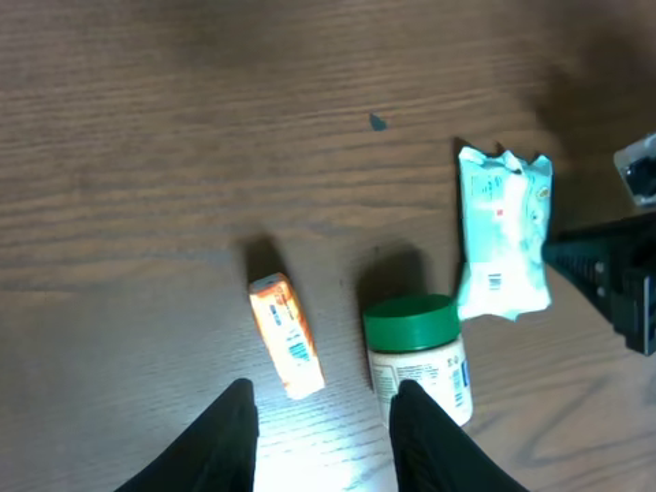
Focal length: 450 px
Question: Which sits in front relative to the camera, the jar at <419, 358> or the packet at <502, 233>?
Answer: the jar

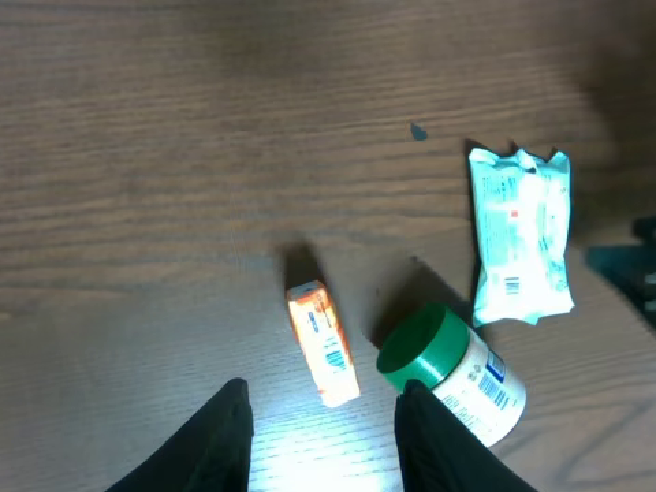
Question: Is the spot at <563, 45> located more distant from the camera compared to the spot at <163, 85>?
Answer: yes

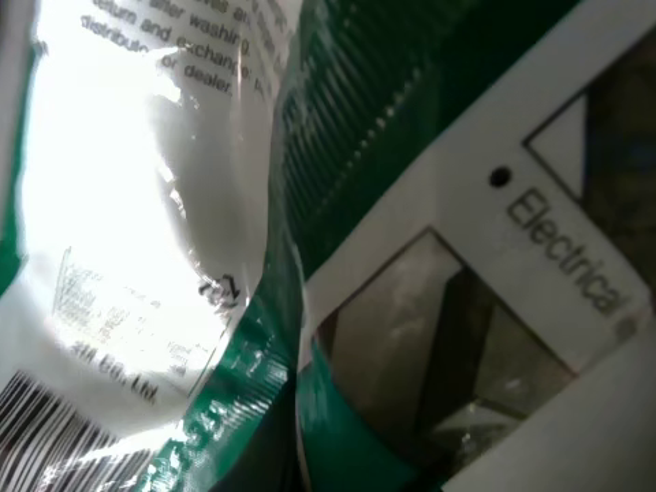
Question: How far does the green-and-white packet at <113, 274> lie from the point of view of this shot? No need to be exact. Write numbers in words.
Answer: twelve centimetres

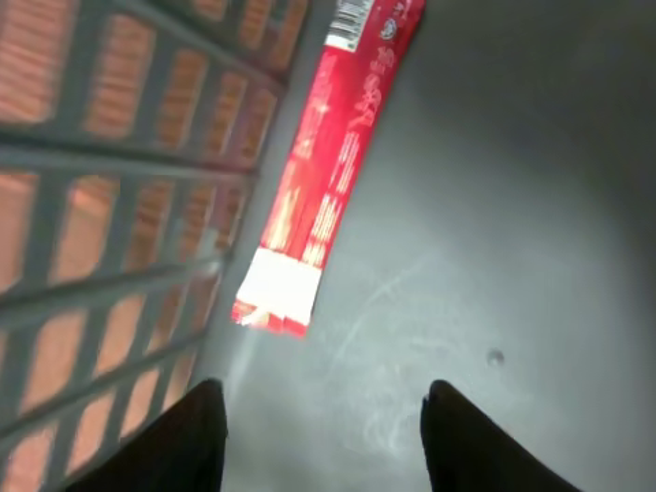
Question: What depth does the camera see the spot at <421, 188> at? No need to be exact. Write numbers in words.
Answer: eighteen centimetres

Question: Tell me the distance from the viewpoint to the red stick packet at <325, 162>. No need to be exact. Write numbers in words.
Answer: eighteen centimetres

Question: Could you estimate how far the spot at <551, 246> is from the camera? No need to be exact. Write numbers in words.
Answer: seventeen centimetres

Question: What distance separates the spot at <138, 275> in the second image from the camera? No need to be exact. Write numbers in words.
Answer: thirty-one centimetres

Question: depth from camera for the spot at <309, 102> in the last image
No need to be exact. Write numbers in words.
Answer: seventeen centimetres

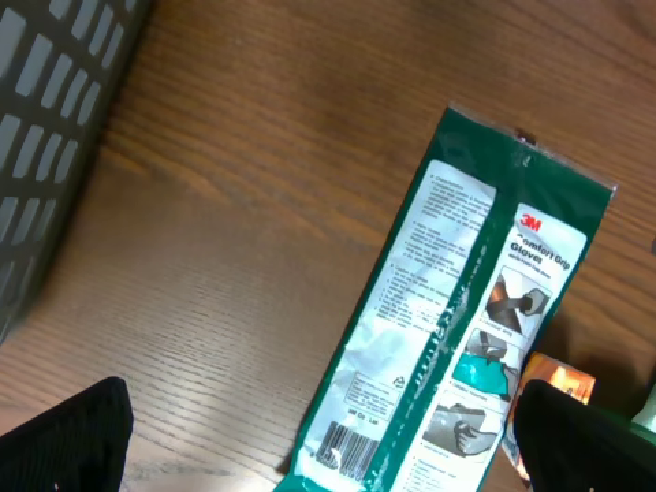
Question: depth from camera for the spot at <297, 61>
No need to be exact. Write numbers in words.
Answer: thirty-one centimetres

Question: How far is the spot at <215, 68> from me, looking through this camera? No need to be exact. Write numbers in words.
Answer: thirty-one centimetres

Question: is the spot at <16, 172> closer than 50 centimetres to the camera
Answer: yes

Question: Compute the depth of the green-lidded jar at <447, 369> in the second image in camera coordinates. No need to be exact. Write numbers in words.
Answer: twenty-eight centimetres

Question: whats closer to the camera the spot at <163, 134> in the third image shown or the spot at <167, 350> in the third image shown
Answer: the spot at <163, 134> in the third image shown

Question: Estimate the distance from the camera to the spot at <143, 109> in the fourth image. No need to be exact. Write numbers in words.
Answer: eleven centimetres

